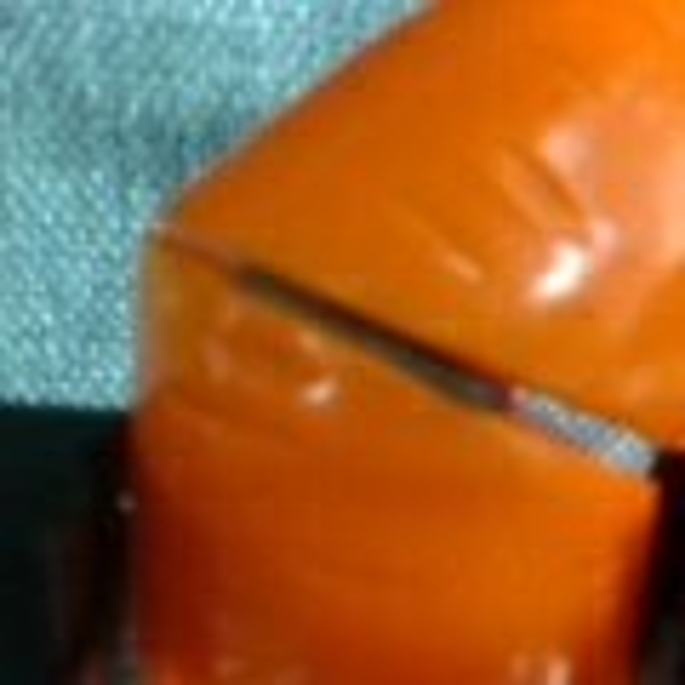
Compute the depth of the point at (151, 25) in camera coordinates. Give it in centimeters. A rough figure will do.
around 11 cm
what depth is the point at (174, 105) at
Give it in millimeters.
around 109 mm
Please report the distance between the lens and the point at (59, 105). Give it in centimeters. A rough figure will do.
around 11 cm
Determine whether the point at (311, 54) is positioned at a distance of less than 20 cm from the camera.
yep
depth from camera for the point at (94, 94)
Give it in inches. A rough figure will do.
around 4 in
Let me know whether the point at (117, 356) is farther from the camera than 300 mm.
nope
